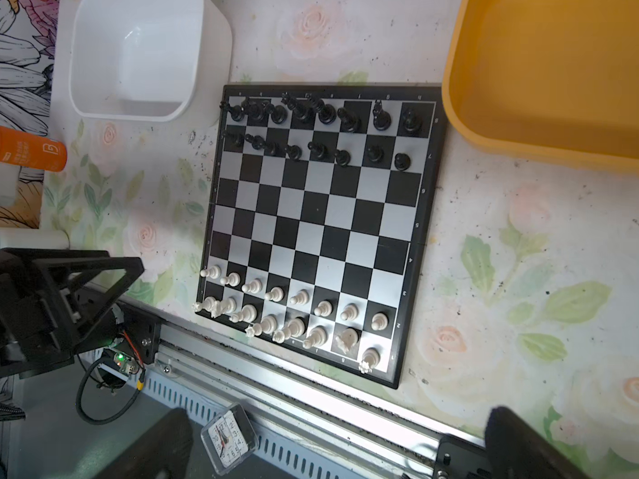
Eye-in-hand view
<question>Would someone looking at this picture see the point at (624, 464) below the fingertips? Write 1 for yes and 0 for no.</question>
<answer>1</answer>
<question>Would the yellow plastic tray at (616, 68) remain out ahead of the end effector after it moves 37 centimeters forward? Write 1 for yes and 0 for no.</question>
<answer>0</answer>
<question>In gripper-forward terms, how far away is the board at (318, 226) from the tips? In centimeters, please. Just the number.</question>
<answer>25.5</answer>
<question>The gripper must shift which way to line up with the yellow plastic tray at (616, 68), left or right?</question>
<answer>right</answer>
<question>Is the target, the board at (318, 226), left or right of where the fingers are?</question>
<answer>left</answer>
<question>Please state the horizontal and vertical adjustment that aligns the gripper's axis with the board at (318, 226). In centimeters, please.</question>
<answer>2.0 left and 4.4 down</answer>
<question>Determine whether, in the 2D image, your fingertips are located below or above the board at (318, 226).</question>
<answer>below</answer>
